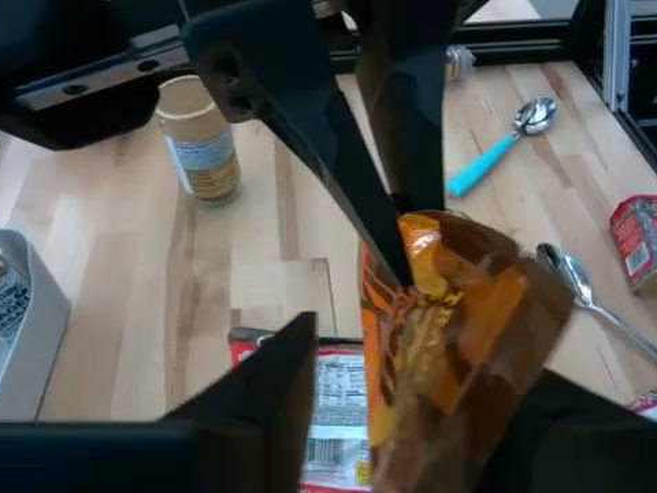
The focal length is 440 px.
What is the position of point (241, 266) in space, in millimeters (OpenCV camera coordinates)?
(-79, 18, 404)

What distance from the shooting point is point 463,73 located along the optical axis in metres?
0.55

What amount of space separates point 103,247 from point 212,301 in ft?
0.41

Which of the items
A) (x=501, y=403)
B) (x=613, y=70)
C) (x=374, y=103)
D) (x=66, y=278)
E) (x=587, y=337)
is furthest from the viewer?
(x=613, y=70)

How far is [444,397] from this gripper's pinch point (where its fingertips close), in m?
0.03

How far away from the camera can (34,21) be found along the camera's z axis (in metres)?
0.09

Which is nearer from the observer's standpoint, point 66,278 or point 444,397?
point 444,397

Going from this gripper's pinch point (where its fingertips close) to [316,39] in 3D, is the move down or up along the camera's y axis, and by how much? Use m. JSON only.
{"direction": "up", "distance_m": 0.068}

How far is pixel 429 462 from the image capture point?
8.1 centimetres

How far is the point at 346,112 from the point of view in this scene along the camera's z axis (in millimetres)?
109

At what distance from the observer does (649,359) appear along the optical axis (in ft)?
1.14

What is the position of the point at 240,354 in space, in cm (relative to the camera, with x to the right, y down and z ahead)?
(-6.7, 8.1, 33.5)

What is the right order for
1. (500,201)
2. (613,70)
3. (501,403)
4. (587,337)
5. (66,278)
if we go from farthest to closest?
(613,70), (500,201), (66,278), (587,337), (501,403)

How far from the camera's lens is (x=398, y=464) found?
0.297 feet

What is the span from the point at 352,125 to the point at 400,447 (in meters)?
0.07

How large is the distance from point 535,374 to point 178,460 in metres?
0.05

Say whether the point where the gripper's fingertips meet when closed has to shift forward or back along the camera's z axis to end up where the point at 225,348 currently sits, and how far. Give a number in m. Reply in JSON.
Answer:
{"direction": "forward", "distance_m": 0.249}

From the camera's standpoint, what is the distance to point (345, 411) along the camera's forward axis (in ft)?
0.97

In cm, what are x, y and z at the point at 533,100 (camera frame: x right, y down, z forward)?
(24.0, -17.1, 51.5)

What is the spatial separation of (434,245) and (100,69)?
0.320ft

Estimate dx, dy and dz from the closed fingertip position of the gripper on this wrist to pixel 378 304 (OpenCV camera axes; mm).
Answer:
(3, -4, 17)

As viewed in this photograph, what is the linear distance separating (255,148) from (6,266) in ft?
0.87

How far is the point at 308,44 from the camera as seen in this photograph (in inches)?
4.02

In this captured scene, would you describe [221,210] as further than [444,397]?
Yes

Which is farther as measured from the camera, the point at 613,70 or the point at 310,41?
the point at 613,70

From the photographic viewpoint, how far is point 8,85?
0.373 ft

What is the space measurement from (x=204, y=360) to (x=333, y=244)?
0.503 feet
